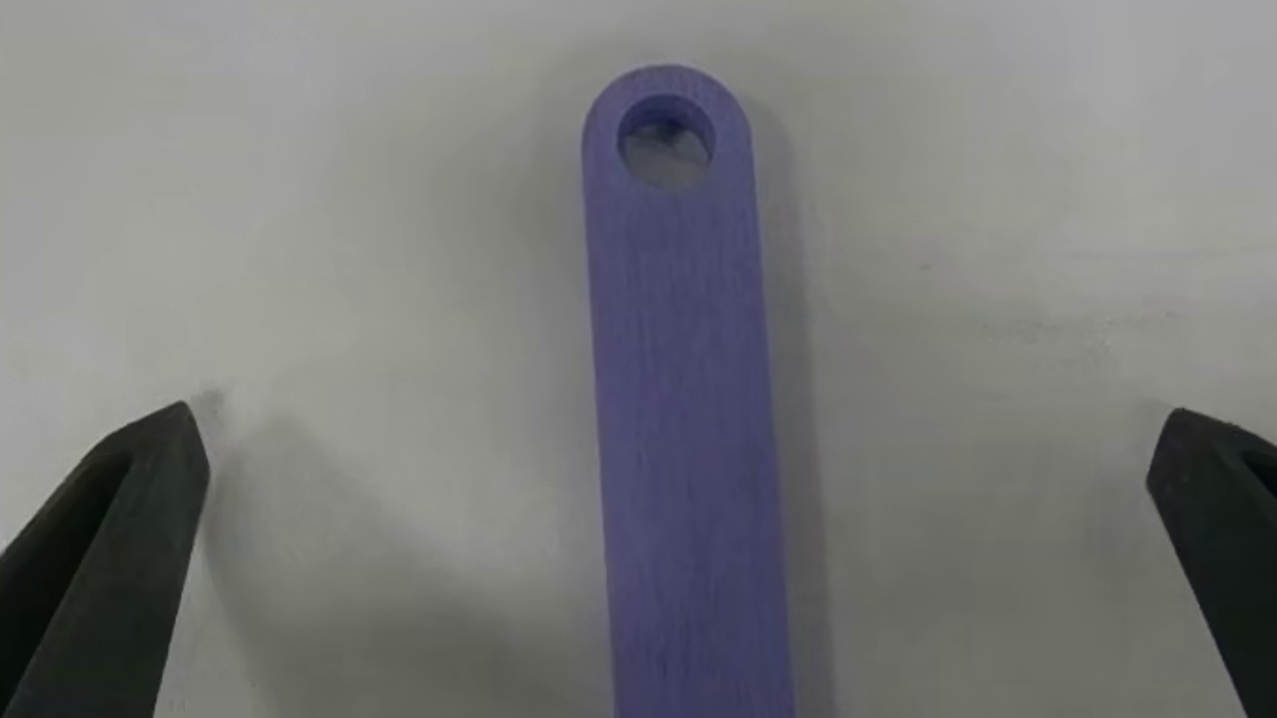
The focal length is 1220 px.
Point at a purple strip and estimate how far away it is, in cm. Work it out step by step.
Position in the image: (694, 497)
Edge pixels: (602, 503), (783, 492)
Size in pixels = √((783 - 602)² + (503 - 492)²) = 181 px
Real size ≈ 1.8 cm
Distance = focal length × real size / size in pixels = 1220 × 1.8 / 181 = 12.1 cm
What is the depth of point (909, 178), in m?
0.136
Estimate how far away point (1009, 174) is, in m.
0.136
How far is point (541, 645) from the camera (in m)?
0.130
